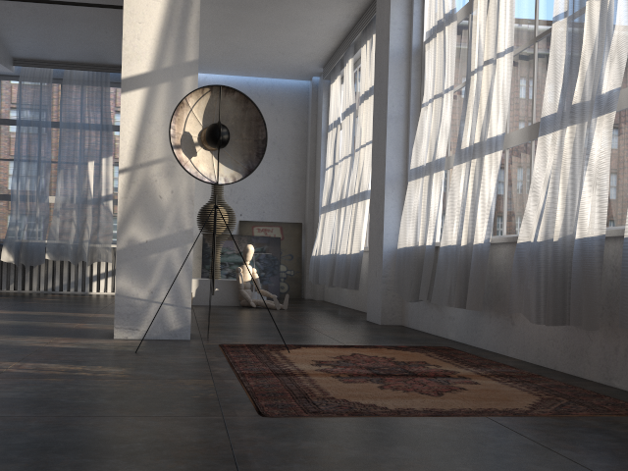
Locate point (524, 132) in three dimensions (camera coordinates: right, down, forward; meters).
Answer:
(1.55, -0.75, 6.38)

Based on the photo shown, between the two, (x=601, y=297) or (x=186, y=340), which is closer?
(x=601, y=297)

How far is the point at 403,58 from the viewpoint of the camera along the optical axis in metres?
9.34

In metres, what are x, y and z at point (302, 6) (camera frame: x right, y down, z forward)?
(-0.15, -2.97, 11.42)

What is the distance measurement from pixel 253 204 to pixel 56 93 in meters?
3.91

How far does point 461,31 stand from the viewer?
8.00m

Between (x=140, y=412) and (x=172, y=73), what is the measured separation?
3.94 m

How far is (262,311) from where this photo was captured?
11157mm

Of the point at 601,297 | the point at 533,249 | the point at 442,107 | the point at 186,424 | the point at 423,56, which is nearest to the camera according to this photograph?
the point at 186,424

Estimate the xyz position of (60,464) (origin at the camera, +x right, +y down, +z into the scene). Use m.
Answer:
(-0.76, 0.69, 2.61)

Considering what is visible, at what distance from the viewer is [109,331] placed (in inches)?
295

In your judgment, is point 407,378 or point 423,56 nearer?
point 407,378

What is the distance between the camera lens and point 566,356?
5.28 metres

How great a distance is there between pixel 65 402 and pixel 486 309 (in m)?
3.84

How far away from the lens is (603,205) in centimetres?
460

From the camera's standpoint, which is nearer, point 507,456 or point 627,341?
point 507,456

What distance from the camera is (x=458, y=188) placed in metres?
7.13

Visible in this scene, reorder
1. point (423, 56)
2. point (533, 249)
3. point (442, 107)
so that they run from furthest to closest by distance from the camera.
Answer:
1. point (423, 56)
2. point (442, 107)
3. point (533, 249)

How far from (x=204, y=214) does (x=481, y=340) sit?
21.5 ft

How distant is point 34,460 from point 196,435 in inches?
24.4

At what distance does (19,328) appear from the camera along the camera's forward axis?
7.53 metres

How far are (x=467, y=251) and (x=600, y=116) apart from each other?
2048 mm

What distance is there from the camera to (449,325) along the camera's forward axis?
7.60 m
